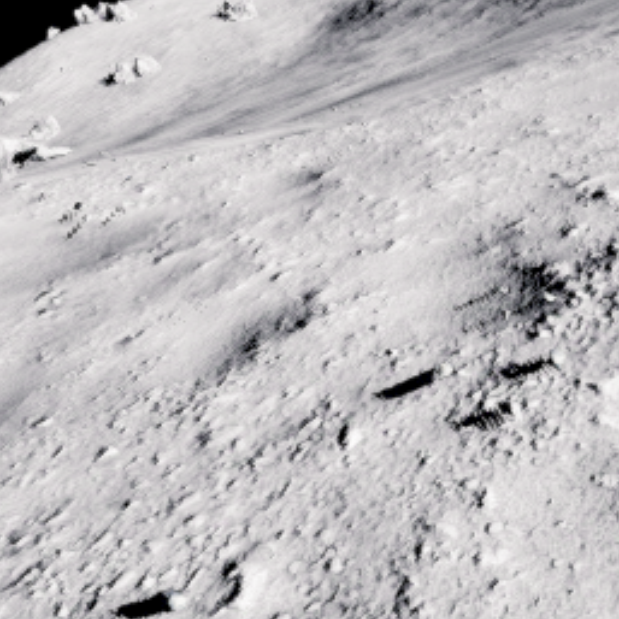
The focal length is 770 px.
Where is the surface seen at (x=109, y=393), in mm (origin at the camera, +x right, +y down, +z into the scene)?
(-736, 340, 3102)

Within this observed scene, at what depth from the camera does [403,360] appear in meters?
2.51

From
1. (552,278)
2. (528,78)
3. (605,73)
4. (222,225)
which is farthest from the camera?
(528,78)

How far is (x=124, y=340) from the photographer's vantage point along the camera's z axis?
3.59 meters

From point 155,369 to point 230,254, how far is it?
1.23 meters

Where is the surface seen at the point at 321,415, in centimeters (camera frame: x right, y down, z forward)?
(5, 33, 237)

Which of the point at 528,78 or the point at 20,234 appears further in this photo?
the point at 528,78

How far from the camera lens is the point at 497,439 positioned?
1931 mm

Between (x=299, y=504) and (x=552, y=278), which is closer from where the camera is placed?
(x=299, y=504)

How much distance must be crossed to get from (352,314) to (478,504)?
4.45 feet

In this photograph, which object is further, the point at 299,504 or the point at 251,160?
the point at 251,160

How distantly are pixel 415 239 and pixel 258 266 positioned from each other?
0.82 meters

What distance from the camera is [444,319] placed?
268 centimetres

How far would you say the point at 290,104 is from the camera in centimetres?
4600

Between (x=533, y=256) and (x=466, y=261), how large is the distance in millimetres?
290

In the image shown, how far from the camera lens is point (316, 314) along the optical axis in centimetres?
312

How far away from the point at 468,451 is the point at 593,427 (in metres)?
0.33

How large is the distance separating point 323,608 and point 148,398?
1.49 meters

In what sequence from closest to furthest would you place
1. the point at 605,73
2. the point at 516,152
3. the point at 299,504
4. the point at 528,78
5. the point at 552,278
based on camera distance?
1. the point at 299,504
2. the point at 552,278
3. the point at 516,152
4. the point at 605,73
5. the point at 528,78

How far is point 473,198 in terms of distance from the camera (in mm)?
3764

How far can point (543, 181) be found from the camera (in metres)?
3.66

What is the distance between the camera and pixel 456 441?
6.52 feet

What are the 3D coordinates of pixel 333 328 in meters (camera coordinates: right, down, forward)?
(0.11, 0.08, 2.93)
